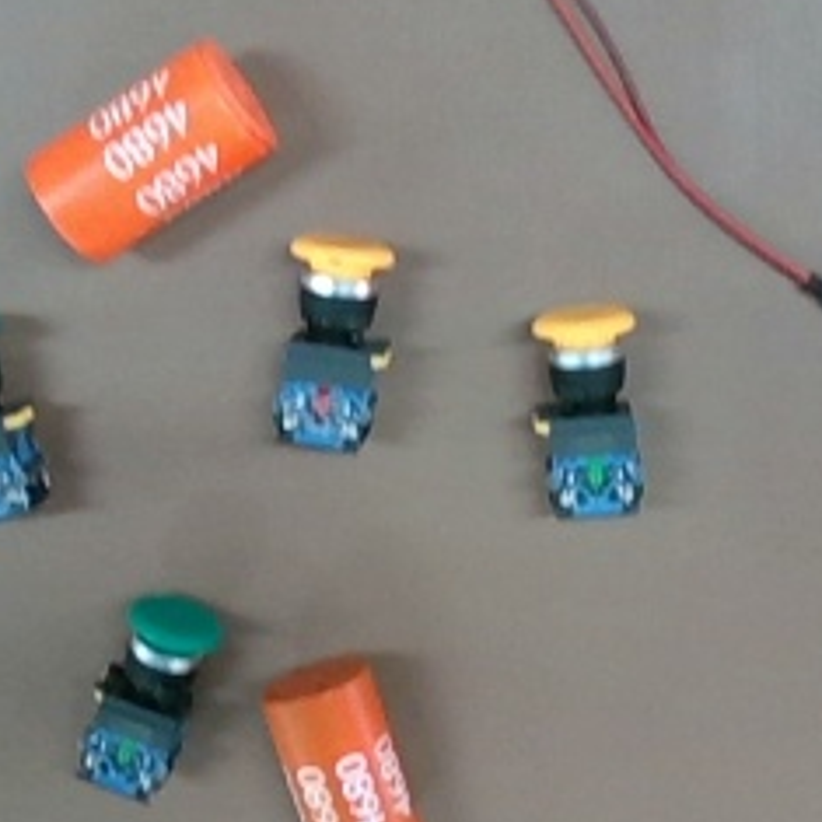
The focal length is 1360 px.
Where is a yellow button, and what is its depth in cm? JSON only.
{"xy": [571, 327], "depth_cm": 50.4}
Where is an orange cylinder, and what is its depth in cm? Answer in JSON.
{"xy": [183, 127], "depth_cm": 47.5}
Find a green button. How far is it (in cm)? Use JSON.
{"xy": [173, 624], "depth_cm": 53.8}
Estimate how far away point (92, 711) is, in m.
0.572
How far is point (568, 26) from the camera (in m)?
0.509
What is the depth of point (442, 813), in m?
0.582
